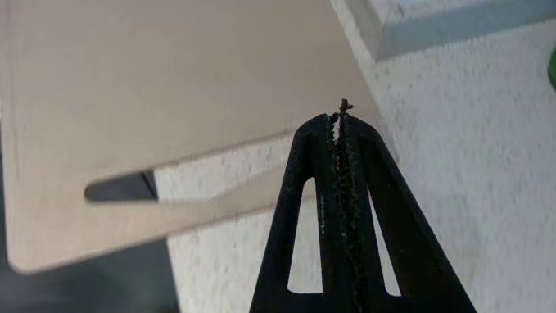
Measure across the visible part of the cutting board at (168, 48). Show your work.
True size ~ 24.7 cm
Opposite edges: (0, 79), (336, 19)
Size in pixels = sqrt((336 - 0)**2 + (79 - 19)**2) = 341 px
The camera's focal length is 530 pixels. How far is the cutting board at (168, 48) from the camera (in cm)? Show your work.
Depth = focal length * true size / size in pixels = 530 * 24.7 / 341 = 38.4 cm
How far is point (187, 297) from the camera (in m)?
0.304
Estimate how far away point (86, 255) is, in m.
0.312
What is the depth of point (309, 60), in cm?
38.0
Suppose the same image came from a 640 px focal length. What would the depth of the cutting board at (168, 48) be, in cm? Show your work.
Depth = focal length * true size / size in pixels = 640 * 24.7 / 341 = 46.4 cm
